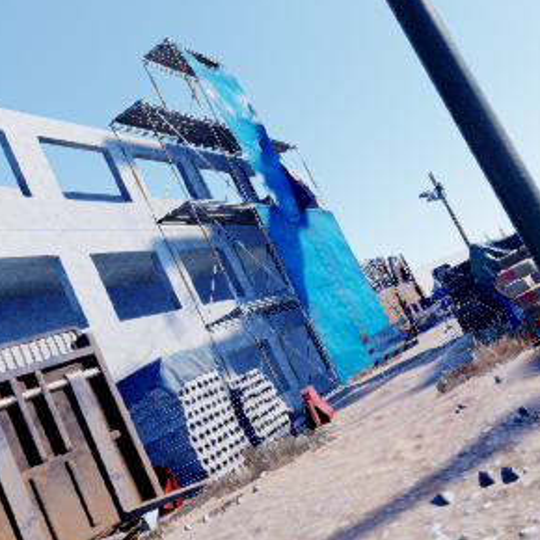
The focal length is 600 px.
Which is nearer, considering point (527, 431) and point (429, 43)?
point (527, 431)

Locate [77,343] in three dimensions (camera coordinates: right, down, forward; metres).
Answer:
(-2.25, 0.88, 7.50)

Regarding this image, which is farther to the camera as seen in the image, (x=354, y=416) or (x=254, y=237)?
(x=254, y=237)

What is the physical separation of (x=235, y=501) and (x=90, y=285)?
9.78 m

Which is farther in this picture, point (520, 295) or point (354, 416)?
point (354, 416)

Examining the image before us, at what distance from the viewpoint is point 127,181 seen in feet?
69.7

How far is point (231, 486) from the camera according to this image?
34.0 ft

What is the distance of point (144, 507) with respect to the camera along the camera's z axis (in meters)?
6.46

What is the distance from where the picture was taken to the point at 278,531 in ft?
19.9

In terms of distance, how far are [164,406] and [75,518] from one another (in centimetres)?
494

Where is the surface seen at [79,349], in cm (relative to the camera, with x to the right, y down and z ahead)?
(-223, 94, 749)

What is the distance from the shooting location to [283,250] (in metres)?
24.1

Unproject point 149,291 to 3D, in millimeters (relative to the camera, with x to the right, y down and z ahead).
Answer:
(-4878, 895, 25847)

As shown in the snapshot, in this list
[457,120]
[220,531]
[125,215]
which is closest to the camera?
[457,120]

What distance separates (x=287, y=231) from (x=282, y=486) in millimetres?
18013

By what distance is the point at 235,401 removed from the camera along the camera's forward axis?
515 inches

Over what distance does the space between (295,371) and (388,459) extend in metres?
17.1

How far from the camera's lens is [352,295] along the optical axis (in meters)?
27.6

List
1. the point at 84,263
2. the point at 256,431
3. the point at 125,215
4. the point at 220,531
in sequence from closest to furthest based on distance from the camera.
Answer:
the point at 220,531
the point at 256,431
the point at 84,263
the point at 125,215

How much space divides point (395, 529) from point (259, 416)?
31.3 ft

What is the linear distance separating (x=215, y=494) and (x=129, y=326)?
8.46 m

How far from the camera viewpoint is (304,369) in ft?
107

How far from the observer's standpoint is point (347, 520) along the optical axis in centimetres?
471
